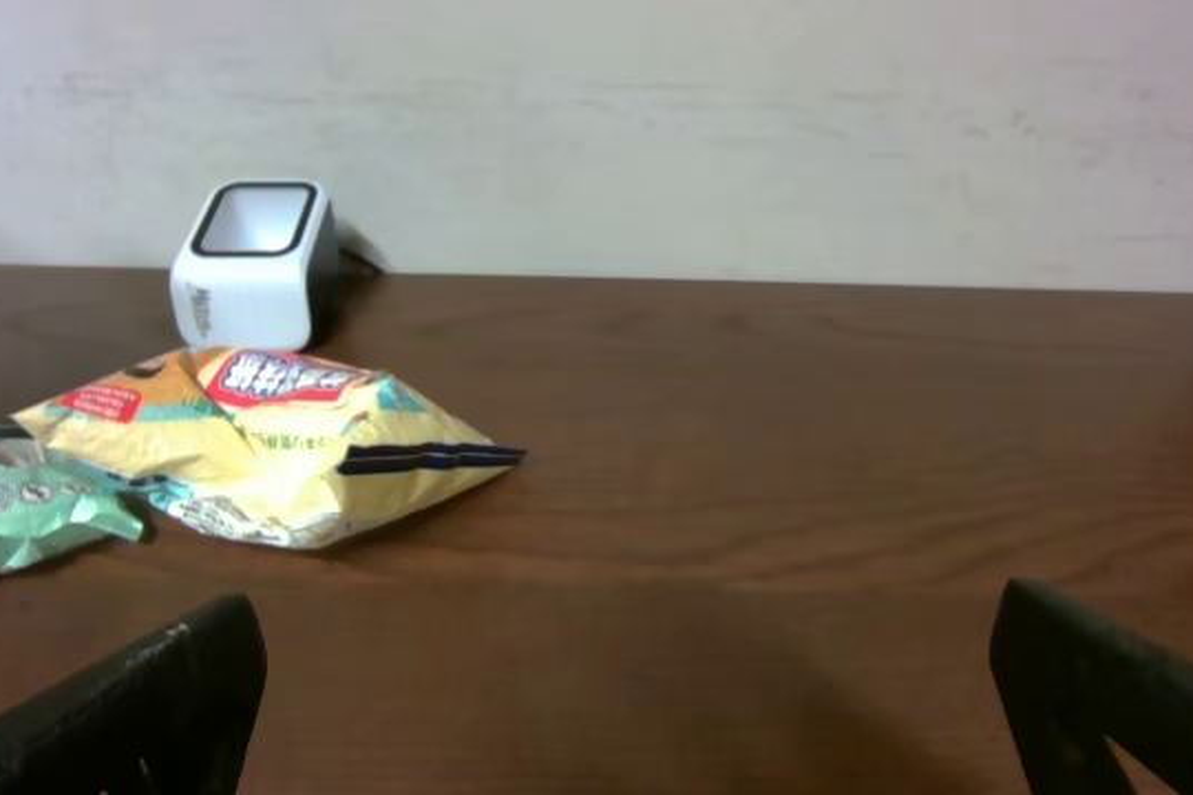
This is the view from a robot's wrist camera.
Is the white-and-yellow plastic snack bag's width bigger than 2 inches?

yep

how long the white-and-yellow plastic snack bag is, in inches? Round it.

approx. 9 inches

